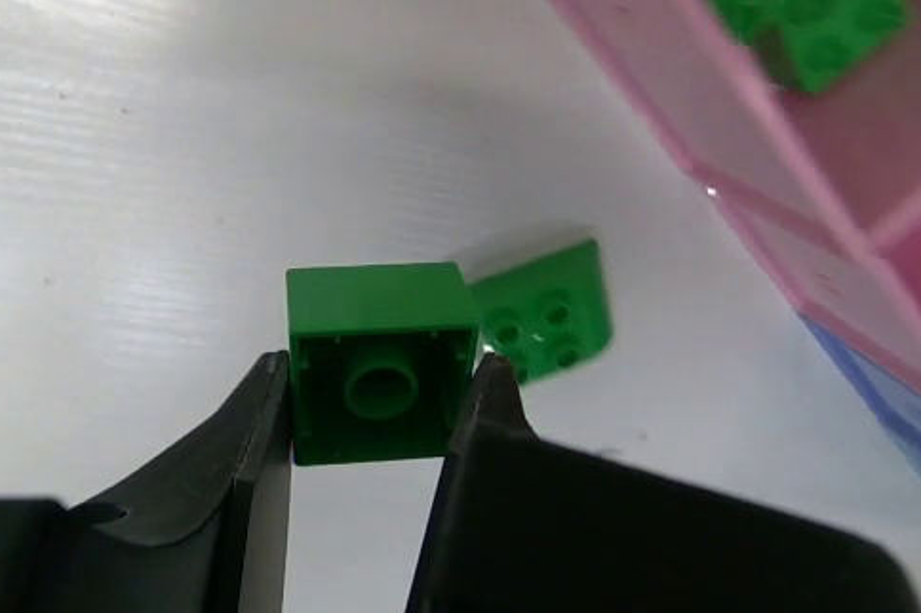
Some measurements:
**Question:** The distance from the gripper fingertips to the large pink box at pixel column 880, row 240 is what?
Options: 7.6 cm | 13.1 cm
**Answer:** 13.1 cm

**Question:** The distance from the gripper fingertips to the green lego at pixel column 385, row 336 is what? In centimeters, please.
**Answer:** 2.0 cm

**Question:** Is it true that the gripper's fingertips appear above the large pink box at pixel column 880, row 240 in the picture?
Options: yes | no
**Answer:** no

